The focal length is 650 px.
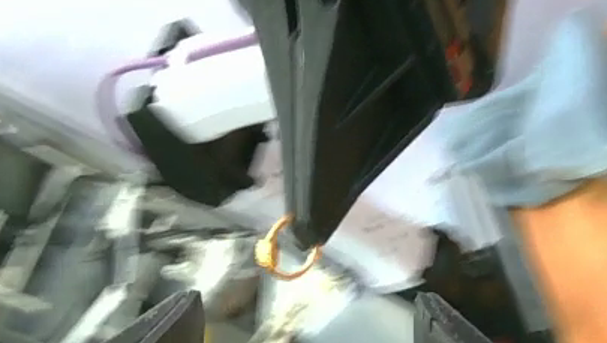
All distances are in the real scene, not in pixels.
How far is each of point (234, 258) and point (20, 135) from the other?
849mm

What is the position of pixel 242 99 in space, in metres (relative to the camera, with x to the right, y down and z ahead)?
(-0.040, -0.047, 0.438)

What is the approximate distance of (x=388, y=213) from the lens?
0.618m

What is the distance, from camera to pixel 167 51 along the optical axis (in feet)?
1.587

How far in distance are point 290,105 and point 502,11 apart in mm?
177

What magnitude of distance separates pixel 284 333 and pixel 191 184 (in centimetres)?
74.6

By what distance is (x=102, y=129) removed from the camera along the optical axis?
88.4 cm

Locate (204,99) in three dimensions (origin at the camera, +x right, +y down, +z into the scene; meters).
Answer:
(-0.067, -0.048, 0.449)

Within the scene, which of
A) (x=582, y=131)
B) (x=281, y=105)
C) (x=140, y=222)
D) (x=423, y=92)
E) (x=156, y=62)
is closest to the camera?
(x=281, y=105)

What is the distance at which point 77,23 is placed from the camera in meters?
0.797

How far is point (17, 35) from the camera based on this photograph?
2.663 ft

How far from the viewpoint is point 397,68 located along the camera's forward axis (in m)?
0.240

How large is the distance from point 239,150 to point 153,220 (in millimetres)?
454

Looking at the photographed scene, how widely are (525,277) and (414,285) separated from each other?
0.490 ft

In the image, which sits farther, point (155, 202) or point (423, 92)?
point (155, 202)

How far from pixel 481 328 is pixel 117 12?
21.71 inches

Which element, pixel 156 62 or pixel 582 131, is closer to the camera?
pixel 156 62

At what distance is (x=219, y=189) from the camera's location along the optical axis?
1.672 feet

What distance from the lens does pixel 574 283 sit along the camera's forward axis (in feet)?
2.037

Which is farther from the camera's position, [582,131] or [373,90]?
[582,131]

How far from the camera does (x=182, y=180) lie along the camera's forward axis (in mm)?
510

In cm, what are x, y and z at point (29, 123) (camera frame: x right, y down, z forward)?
(-34.8, -6.0, 84.0)

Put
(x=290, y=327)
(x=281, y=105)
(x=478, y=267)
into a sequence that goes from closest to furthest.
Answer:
(x=281, y=105)
(x=478, y=267)
(x=290, y=327)
